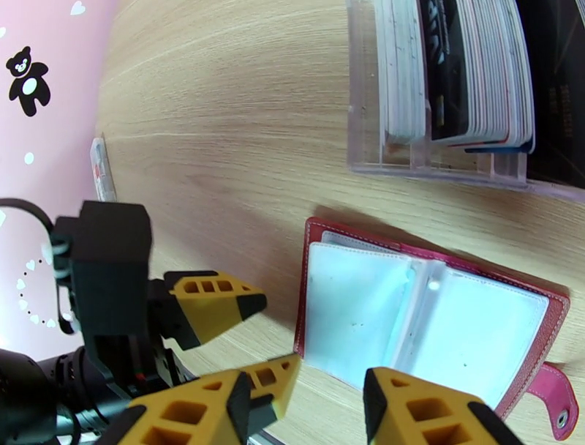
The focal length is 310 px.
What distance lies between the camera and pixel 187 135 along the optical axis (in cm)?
25.0

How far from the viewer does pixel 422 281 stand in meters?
0.144

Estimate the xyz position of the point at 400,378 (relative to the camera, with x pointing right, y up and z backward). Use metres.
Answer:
(0.028, -0.043, -0.078)

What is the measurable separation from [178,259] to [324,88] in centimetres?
21.8

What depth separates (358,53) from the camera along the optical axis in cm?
14.8

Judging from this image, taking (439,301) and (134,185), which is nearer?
(439,301)

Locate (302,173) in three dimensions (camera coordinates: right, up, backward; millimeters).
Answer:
(0, 35, -186)

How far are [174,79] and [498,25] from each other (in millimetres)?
281

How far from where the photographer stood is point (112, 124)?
36.8cm

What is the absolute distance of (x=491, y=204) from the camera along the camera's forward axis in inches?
4.92

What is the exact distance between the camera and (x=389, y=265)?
5.99 inches

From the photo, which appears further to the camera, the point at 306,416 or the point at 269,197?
the point at 306,416

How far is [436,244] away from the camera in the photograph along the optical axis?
0.145 meters

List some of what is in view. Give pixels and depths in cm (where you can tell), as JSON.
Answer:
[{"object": "card holder", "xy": [432, 330], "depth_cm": 14.4}, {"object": "clear plastic rack", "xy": [439, 158]}]

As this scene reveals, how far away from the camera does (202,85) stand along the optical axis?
229 mm

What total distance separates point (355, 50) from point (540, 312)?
0.169 metres

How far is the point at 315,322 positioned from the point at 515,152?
15.3 centimetres

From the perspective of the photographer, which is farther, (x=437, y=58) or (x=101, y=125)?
(x=101, y=125)
